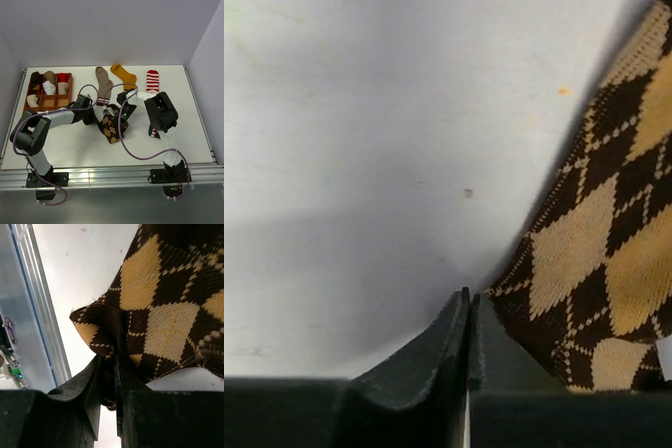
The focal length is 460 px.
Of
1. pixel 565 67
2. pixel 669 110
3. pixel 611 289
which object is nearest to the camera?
pixel 565 67

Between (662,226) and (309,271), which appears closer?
(309,271)

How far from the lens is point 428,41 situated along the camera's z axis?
0.120 meters

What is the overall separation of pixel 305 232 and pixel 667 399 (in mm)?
110

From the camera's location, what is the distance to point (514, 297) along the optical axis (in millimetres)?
164

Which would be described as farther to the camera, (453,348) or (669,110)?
(669,110)

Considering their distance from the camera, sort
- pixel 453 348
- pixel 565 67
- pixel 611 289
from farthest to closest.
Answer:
pixel 611 289, pixel 565 67, pixel 453 348

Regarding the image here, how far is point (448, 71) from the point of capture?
126mm

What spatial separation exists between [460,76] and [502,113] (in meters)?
0.017

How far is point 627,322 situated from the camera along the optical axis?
188 mm

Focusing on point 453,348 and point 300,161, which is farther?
point 300,161

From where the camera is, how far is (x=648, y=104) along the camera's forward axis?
0.156 meters

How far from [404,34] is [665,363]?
219mm

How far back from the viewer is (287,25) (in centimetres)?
10.7

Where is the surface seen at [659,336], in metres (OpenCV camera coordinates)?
(0.094, 0.050, 0.195)

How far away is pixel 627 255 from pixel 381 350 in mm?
102

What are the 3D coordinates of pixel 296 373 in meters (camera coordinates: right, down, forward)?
(-0.046, 0.046, 0.143)

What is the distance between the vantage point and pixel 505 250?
15.9cm

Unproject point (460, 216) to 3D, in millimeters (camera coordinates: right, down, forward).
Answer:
(4, -2, 146)

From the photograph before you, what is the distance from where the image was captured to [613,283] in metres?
0.182

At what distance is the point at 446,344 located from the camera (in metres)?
0.097

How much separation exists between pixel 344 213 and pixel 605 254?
0.102m

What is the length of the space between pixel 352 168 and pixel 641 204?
0.111 meters
